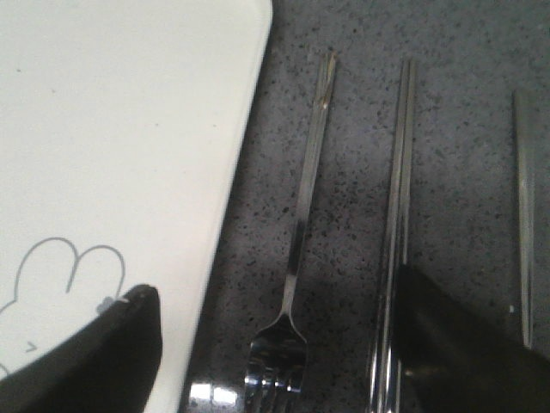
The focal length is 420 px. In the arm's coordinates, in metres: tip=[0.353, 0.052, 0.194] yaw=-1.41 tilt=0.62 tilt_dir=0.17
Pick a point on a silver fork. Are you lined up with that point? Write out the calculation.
Silver fork: at (273, 378)
Where the gripper would land if it went straight down: (284, 312)
Offset right in the picture ≈ -0.006 m
Offset up in the picture ≈ -0.026 m
Picture right, in the arm's axes = (cos(yaw), sin(yaw)) = (cos(-1.41), sin(-1.41)) = (0.160, -0.987)
Picture up, in the arm's axes = (-sin(yaw), cos(yaw)) = (0.987, 0.160)
Move = offset right × picture right + offset up × picture up = -0.006 × (0.160, -0.987) + (-0.026) × (0.987, 0.160) = (-0.027, 0.002) m
Target = tip + move = (0.353, 0.052) + (-0.027, 0.002) = (0.326, 0.054) m
Distance to move = √((-0.027)² + 0.002²) = 0.027 m
Lined up (within 0.02 m)? 0.027 ≥ 0.02, so no
